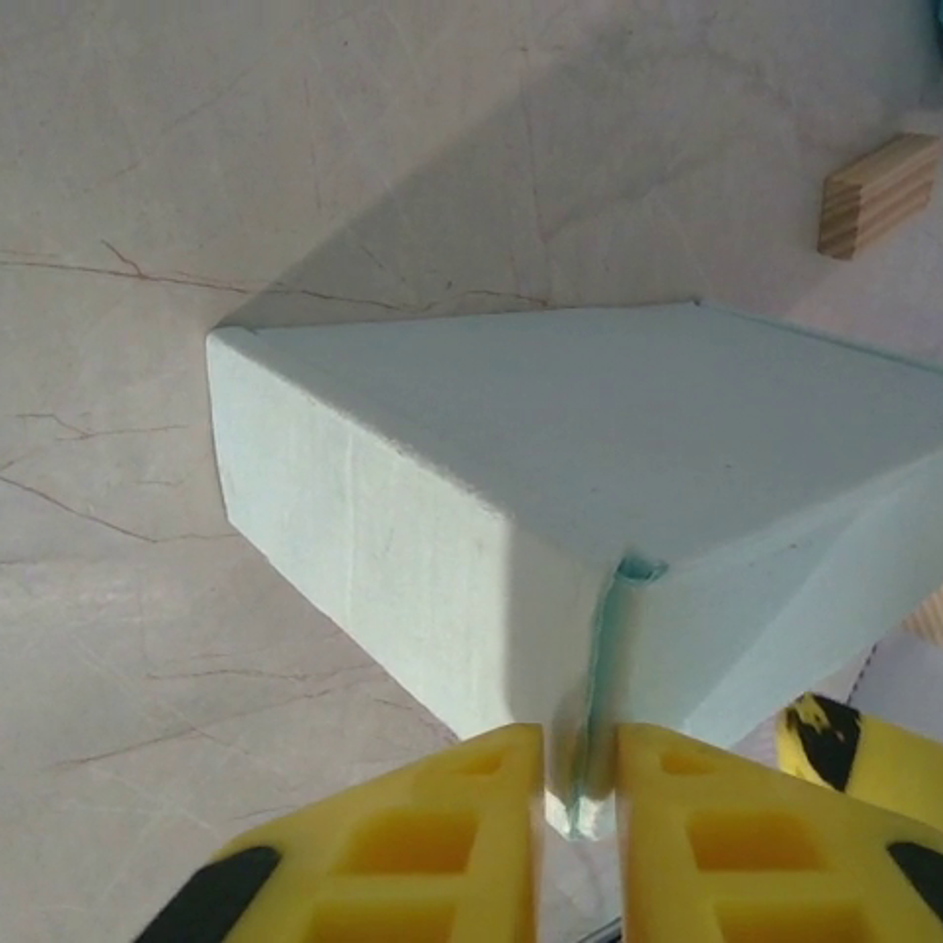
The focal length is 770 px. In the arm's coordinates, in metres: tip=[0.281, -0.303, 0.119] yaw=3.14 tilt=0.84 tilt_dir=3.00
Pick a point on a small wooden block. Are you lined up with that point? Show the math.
Small wooden block: at (873, 195)
Where the gripper would land, going straight down: (449, 668)
Gap right in the picture ≈ 0.238 m
Gap up in the picture ≈ 0.018 m
Picture right, in the arm's axes = (cos(yaw), sin(yaw)) = (cos(3.14), sin(3.14)) = (-1.000, 0.002)
Picture up, in the arm's axes = (-sin(yaw), cos(yaw)) = (-0.002, -1.000)
Move = gap right × picture right + gap up × picture up = 0.238 × (-1.000, 0.002) + 0.018 × (-0.002, -1.000) = (-0.238, -0.018) m
Goal = tip + move = (0.281, -0.303) + (-0.238, -0.018) = (0.043, -0.321) m
Distance to move = √((-0.238)² + (-0.018)²) = 0.239 m
Lined up (within 0.02 m)? 0.239 ≥ 0.02, so no
